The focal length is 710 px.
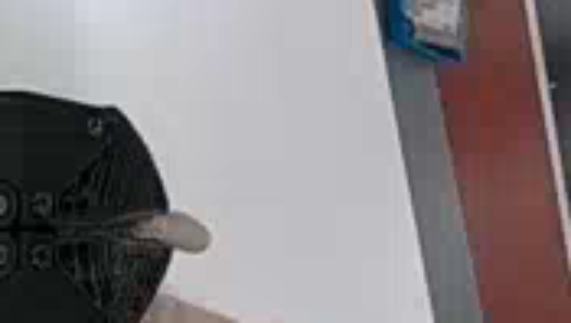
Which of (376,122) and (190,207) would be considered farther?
(376,122)

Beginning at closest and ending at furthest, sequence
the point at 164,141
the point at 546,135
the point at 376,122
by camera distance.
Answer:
the point at 164,141
the point at 376,122
the point at 546,135

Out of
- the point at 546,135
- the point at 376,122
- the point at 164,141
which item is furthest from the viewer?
the point at 546,135

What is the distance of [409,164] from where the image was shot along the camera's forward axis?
201.8 cm

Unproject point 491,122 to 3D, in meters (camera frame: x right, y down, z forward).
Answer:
(0.730, -0.140, 2.449)

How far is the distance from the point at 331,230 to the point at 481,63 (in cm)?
214.4

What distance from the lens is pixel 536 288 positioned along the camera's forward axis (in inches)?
102.22

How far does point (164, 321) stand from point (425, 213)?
1771 millimetres

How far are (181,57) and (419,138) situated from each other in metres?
1.759

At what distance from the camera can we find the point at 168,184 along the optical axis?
1.186 ft

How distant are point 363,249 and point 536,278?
2371mm

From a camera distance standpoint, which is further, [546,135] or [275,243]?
[546,135]

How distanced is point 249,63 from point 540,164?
2.566 m

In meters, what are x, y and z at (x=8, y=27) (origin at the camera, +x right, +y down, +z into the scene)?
(-0.111, -0.054, 0.317)

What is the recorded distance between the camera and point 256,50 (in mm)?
413

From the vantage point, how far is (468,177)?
2275 millimetres

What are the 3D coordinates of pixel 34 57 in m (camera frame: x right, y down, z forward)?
(-0.103, -0.043, 0.323)

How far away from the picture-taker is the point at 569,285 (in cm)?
285.1

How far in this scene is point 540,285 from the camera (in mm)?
2618

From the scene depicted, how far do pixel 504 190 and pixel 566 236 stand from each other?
1.964 ft

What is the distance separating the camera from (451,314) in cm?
209.4

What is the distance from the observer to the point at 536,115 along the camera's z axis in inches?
109.79
